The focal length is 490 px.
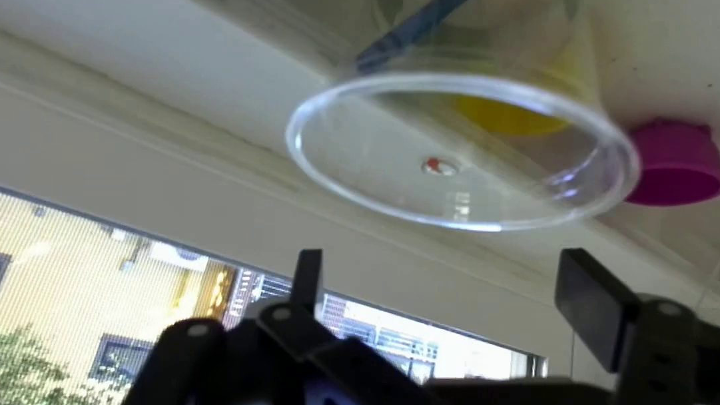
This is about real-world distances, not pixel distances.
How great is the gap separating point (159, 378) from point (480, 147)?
164 millimetres

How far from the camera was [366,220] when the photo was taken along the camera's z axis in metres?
0.28

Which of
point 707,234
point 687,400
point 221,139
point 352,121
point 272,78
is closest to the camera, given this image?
point 687,400

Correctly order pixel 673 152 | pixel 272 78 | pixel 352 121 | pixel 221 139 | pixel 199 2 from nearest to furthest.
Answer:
pixel 199 2 < pixel 272 78 < pixel 352 121 < pixel 221 139 < pixel 673 152

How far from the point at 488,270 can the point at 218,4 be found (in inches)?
9.90

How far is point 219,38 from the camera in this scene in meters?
0.16

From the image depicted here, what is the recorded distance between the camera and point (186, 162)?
22.1 cm

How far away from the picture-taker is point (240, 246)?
237 mm

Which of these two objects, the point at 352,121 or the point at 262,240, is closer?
the point at 352,121

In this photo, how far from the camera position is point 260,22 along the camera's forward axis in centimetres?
15.6

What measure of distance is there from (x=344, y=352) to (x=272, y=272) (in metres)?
0.16

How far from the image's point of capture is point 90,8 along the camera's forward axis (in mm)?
158

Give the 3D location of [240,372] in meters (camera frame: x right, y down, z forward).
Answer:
(-0.027, 0.039, 0.112)

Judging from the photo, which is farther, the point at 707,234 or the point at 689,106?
the point at 707,234

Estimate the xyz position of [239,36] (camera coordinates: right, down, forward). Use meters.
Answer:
(-0.039, -0.054, 0.158)

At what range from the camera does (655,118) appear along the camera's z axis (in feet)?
0.90

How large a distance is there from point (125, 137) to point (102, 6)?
0.06 m

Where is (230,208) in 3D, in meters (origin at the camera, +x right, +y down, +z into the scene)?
(-0.062, 0.003, 0.234)

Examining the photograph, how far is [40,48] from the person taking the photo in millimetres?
188

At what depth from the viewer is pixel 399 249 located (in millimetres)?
294

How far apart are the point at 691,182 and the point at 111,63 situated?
30.5 centimetres

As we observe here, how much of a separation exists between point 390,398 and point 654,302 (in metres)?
0.08

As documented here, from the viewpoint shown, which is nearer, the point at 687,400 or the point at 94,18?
the point at 687,400
